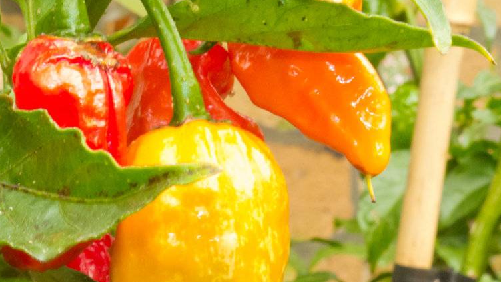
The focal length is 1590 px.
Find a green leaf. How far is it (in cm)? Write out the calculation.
Location: (293, 23)
Edge pixels: (130, 29), (485, 51)
Span in pixels = √((485 - 130)² + (51 - 29)²) = 356 px
True span ≈ 6.5 cm
Distance = focal length · true span / span in pixels = 1590 · 6.5 / 356 = 29.0 cm
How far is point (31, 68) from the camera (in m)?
0.288
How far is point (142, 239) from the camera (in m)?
0.281
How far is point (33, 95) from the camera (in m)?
0.288
